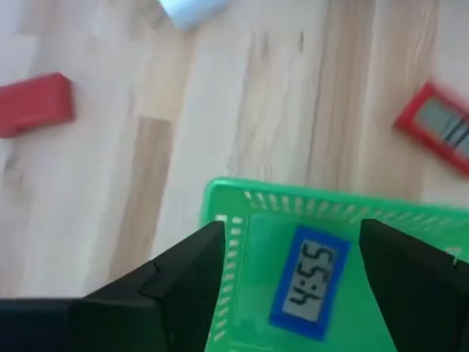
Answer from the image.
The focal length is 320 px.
If a person described the blue digital clock as being to the left of the red block at (x=25, y=103) here, did they get it right?
no
If you nudge a selection box from the blue digital clock to the red block at (x=25, y=103) on this image using arrow keys, do you press right or left?
left
